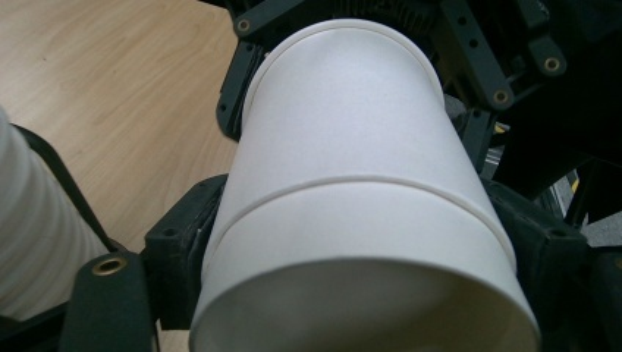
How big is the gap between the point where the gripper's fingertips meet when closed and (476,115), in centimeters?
6.2

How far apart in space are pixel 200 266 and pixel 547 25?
0.465ft

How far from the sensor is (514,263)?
0.216ft

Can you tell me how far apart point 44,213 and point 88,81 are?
278 mm

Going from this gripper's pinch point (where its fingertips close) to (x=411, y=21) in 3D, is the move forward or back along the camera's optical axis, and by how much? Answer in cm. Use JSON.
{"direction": "forward", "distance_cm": 2.0}

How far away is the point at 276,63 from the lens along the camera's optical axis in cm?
10.0

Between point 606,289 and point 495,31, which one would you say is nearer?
point 606,289

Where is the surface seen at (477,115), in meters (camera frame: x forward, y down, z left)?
(0.121, -0.023, -0.063)

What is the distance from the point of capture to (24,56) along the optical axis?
13.51 inches

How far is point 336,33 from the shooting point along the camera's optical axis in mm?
96

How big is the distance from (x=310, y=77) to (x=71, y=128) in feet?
1.021

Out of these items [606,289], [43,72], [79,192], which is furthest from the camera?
[43,72]

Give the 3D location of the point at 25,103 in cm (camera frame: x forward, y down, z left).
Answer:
(30.5, -7.0, 27.5)

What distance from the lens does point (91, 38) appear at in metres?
0.382

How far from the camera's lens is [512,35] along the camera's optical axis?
0.122 m

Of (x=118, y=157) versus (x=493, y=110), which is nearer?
(x=493, y=110)

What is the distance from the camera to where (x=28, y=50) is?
0.349 meters

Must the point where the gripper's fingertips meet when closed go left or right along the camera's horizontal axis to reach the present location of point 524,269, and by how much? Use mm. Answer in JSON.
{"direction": "right", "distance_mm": 37}

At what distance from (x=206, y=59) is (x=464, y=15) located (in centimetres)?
35.0

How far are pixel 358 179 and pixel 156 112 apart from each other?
328 millimetres

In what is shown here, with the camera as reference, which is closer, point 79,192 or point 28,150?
point 28,150

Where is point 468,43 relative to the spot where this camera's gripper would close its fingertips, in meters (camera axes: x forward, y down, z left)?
(0.007, -0.058, -0.050)

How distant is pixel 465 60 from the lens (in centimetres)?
12.1

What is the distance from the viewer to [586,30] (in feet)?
0.726

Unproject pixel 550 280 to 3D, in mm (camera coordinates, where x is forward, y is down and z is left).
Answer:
(65, 22, -49)

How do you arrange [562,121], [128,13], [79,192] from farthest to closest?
[128,13]
[562,121]
[79,192]

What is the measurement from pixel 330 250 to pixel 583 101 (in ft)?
1.014
